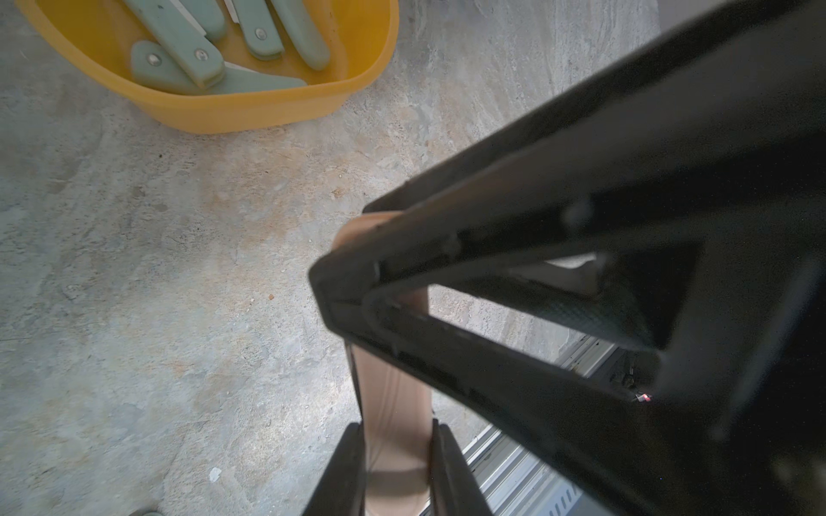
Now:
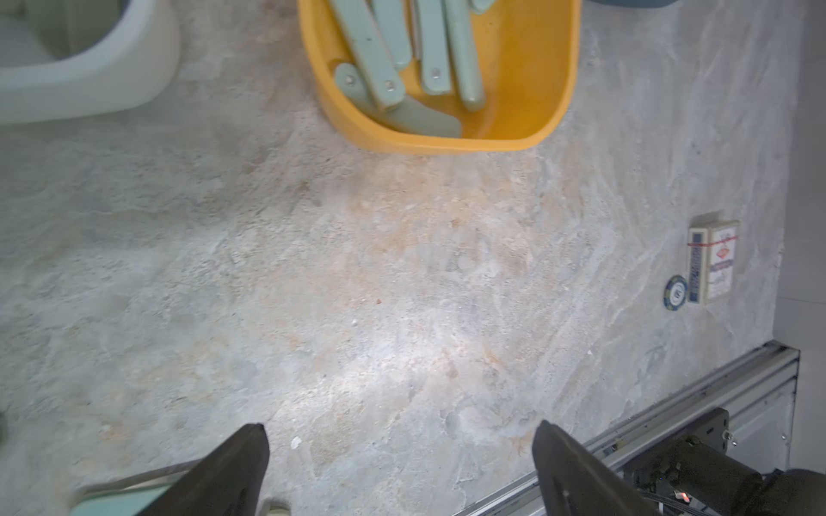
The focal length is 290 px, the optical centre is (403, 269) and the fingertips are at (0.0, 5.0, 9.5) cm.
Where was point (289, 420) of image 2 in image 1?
[199, 453]
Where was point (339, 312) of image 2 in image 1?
[226, 321]
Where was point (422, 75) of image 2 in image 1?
[245, 39]
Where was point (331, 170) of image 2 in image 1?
[169, 167]
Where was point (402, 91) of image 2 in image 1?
[219, 58]
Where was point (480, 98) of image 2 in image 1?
[322, 50]
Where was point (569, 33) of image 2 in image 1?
out of view
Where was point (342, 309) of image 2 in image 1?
[228, 317]
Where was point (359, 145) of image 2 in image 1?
[193, 131]
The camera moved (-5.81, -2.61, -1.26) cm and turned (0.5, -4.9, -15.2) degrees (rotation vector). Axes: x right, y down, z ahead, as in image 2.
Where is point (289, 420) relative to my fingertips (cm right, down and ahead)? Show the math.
Same point in image 1: (199, 453)
Lens distortion: small
With the camera's turn undone = (199, 453) rotated by (-0.5, 4.9, 15.2) degrees = (195, 392)
Shift in x = 195 - 289 = -94 px
Pixels from centre = 195 - 403 = -208 px
Depth = (focal length × move right - pixels from centre × move ahead) / shift = (290 × (-5.81) - (-208) × (-1.26)) / (-94) = (-1684.9 - 262.08) / (-94) = -1946.98 / (-94) = 20.7 cm
Right of the camera ≈ -8.1 cm
Down from the camera ≈ 10.0 cm
From the fingertips = (right, down, depth) - fingertips = (-8.1, 10.0, 20.7) - (0.0, 5.0, 9.5) = (-8.1, 5.0, 11.2) cm
If I closed now, would that point be between the fingertips? no
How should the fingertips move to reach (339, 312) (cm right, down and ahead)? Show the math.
Same point in image 1: (226, 321)
Lens distortion: small
With the camera's turn undone = (226, 321) rotated by (-0.5, 4.9, 15.2) degrees = (251, 278)
Shift in x = 251 - 339 = -88 px
Pixels from centre = 251 - 403 = -152 px
Depth = (focal length × move right - pixels from centre × move ahead) / shift = (290 × (-5.81) - (-152) × (-1.26)) / (-88) = (-1684.9 - 191.52) / (-88) = -1876.42 / (-88) = 21.3 cm
Right of the camera ≈ -4.6 cm
Down from the camera ≈ 3.0 cm
From the fingertips = (right, down, depth) - fingertips = (-4.6, 3.0, 21.3) - (0.0, 5.0, 9.5) = (-4.6, -2.0, 11.8) cm
If I closed now, would that point be between the fingertips? no
